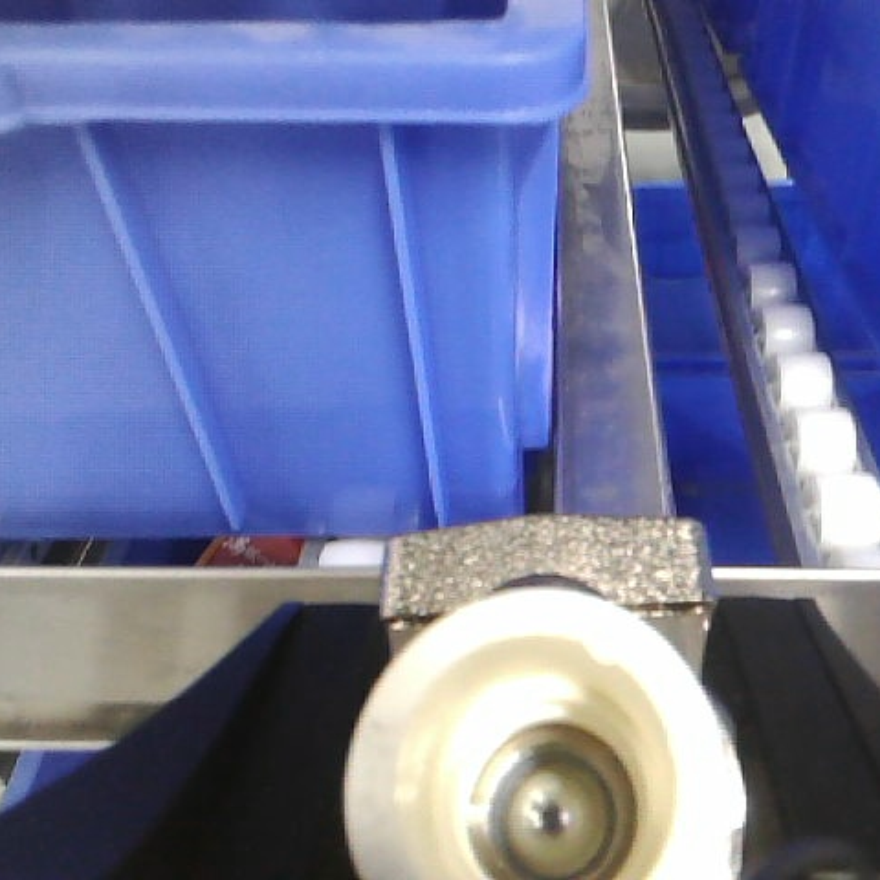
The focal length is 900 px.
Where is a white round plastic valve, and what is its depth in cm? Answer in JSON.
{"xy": [539, 737], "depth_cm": 8.5}
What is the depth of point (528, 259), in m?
0.251
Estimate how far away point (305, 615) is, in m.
0.103
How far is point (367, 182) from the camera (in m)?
0.214
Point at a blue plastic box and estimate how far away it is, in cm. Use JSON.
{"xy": [263, 219], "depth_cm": 22.2}
